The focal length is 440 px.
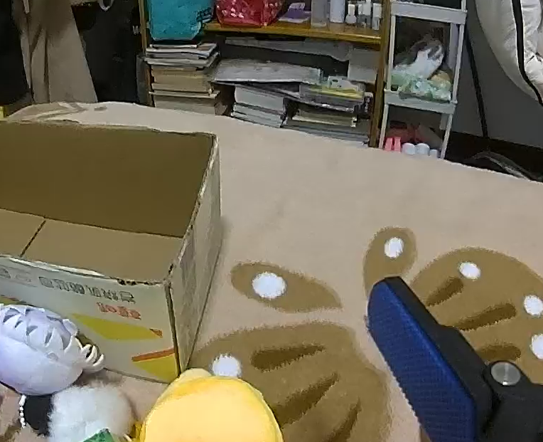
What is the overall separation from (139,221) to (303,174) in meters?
0.204

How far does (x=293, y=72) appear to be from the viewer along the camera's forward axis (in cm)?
116.0

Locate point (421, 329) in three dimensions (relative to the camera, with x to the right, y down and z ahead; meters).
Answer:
(0.033, 0.024, 0.090)

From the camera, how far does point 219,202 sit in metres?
0.332

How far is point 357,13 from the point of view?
1.082 meters

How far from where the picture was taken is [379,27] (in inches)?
41.16

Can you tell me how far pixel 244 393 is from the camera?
0.769 feet

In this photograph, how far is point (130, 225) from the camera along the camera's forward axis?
0.373m

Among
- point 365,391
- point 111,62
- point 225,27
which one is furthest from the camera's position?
point 111,62

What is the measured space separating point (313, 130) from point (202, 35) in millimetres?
413

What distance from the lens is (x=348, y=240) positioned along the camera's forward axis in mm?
404

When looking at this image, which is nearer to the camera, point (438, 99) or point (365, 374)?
point (365, 374)

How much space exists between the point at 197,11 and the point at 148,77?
25.3 centimetres

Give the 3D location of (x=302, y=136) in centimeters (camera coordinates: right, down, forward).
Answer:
(4.2, -11.1, 57.8)

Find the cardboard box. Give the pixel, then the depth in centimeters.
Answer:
(72, 205), 36.6 centimeters

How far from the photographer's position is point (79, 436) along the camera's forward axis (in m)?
0.207

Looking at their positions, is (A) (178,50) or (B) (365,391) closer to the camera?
(B) (365,391)

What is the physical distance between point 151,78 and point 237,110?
0.269 m
